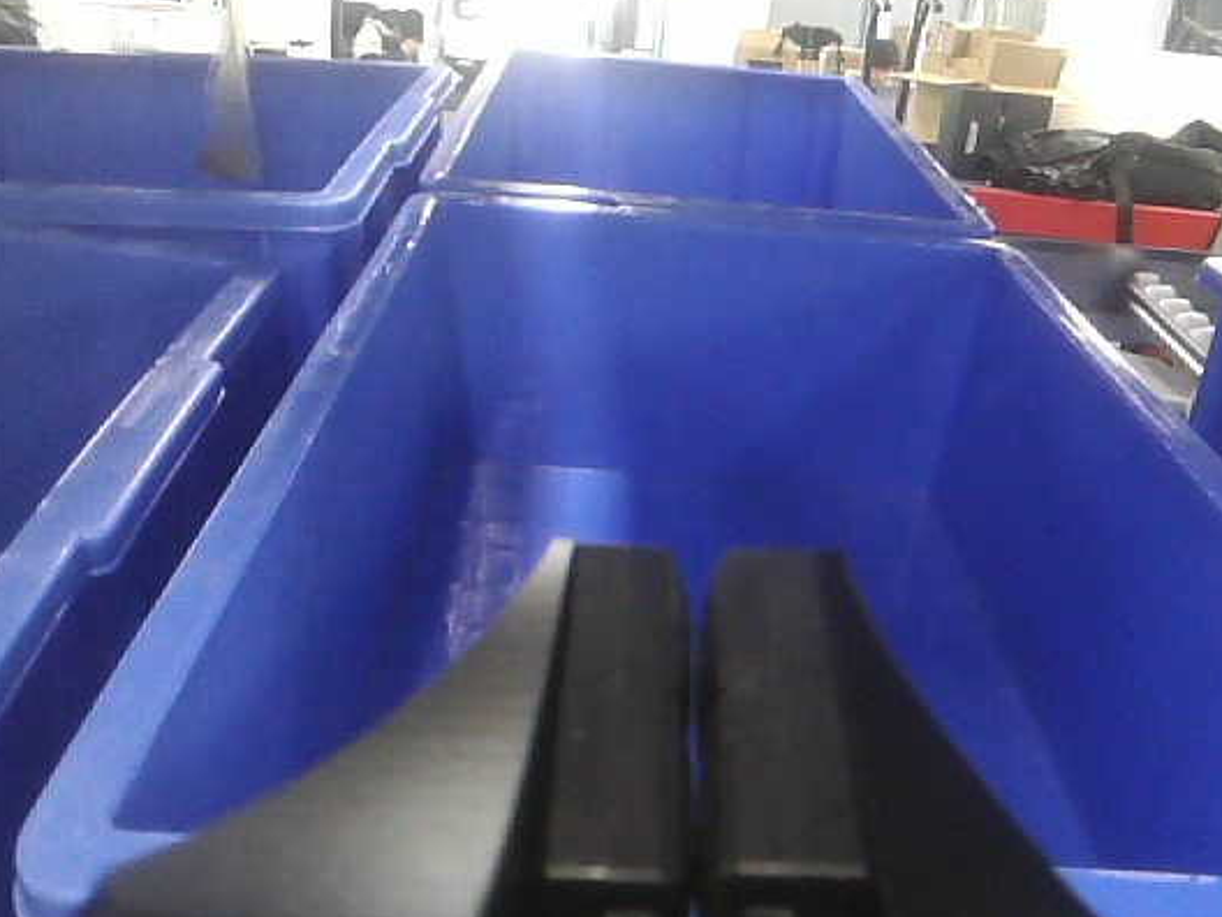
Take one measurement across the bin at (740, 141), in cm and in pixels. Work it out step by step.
True size: about 33.6 cm
Edges: (459, 117), (930, 158)
Apparent size = sqrt((930 - 459)^2 + (158 - 117)^2) = 473 px
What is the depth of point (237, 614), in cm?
31.6
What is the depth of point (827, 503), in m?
0.70
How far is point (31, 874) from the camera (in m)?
0.23
